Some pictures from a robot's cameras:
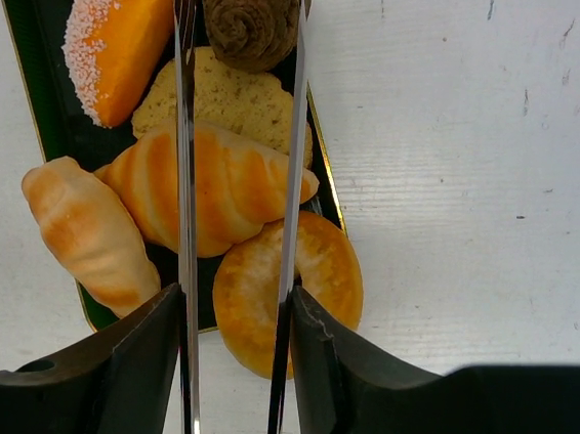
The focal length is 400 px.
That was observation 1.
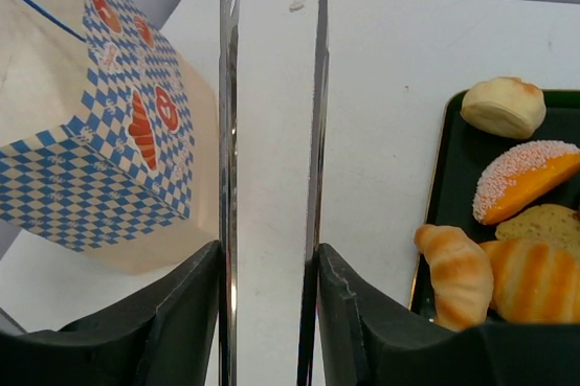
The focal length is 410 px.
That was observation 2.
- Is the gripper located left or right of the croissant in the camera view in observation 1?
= right
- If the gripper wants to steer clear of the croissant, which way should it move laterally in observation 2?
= left
